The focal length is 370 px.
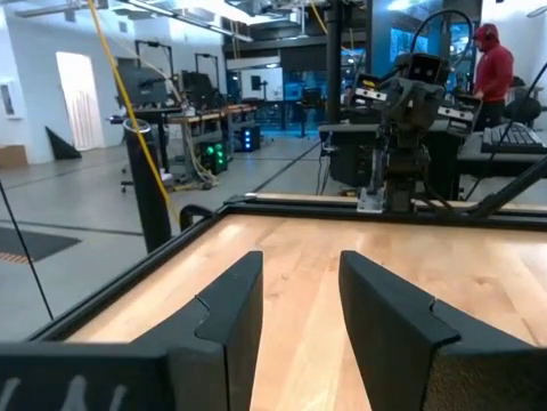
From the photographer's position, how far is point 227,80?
617.1 centimetres

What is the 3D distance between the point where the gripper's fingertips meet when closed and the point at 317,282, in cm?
42.1

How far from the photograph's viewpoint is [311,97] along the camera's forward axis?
5810mm

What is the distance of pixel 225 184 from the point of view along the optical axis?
4681mm

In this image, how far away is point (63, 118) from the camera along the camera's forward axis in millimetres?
6154

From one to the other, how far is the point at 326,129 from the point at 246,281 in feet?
4.040

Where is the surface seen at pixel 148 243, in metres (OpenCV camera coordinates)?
(-0.626, 0.191, 1.838)

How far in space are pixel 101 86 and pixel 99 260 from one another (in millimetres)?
4684

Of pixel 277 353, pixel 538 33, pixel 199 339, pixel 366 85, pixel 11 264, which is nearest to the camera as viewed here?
pixel 199 339

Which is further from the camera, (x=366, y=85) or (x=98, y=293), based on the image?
(x=366, y=85)

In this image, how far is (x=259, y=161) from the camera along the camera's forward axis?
5960 mm

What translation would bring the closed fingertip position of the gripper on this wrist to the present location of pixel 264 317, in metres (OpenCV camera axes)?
(-0.019, 0.113, 0.329)

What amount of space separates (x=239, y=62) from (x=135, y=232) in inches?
152.38

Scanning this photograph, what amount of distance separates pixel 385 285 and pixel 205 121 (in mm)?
5638

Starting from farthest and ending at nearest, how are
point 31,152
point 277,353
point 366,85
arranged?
1. point 31,152
2. point 366,85
3. point 277,353

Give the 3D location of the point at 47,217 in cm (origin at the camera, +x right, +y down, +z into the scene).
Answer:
(-231.8, 12.3, 372.1)

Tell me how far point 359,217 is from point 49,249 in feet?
9.820

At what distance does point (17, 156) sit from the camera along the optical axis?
5.843 meters

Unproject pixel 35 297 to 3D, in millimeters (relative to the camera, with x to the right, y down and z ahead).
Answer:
(-1487, 574, 2262)

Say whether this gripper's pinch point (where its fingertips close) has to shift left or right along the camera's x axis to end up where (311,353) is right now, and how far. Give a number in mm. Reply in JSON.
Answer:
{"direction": "right", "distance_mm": 30}

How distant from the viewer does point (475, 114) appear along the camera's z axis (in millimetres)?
533

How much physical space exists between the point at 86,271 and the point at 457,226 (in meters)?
2.551

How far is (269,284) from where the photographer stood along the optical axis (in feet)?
1.690

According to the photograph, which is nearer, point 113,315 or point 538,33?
point 113,315

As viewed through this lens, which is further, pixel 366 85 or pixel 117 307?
pixel 366 85

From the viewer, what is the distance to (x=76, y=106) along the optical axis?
6.189 m

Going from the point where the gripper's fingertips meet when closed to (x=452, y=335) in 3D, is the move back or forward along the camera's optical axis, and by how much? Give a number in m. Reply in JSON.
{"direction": "back", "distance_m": 0.049}
